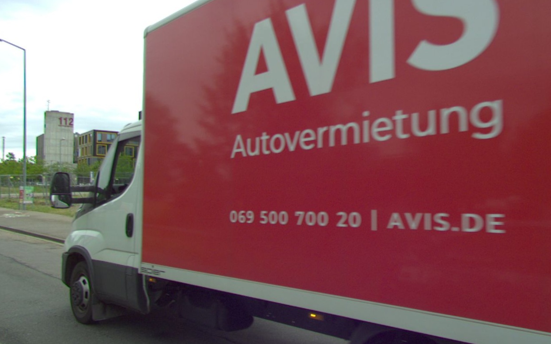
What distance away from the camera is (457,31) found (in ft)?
6.42

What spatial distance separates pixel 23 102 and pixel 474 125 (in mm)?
26399

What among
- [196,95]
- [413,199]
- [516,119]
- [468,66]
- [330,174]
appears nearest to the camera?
[516,119]

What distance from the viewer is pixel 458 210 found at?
1.91 meters

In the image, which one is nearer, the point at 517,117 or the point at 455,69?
the point at 517,117

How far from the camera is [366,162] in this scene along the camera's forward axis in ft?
7.57

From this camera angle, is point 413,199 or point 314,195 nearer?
point 413,199

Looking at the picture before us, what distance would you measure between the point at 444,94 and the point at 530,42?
399 millimetres

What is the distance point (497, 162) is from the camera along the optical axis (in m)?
1.81

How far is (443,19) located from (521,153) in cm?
72

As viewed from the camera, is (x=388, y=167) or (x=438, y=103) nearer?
(x=438, y=103)

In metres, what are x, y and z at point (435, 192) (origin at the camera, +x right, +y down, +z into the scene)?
(0.74, 0.09, 1.99)

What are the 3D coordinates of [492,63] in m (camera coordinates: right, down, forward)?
(0.94, -0.45, 1.85)

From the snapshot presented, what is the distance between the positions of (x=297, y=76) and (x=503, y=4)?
1203mm

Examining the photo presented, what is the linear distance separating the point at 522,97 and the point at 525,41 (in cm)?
22

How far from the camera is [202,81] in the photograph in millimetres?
3213

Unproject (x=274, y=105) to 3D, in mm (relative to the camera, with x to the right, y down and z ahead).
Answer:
(3, -413, 2830)

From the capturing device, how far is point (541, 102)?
170 cm

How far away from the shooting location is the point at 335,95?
8.09 ft

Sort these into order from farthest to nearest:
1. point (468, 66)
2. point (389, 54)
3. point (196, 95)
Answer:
point (196, 95), point (389, 54), point (468, 66)

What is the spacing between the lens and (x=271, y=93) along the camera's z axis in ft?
9.28

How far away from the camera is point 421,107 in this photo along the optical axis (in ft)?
6.83

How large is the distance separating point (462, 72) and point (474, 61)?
71 mm
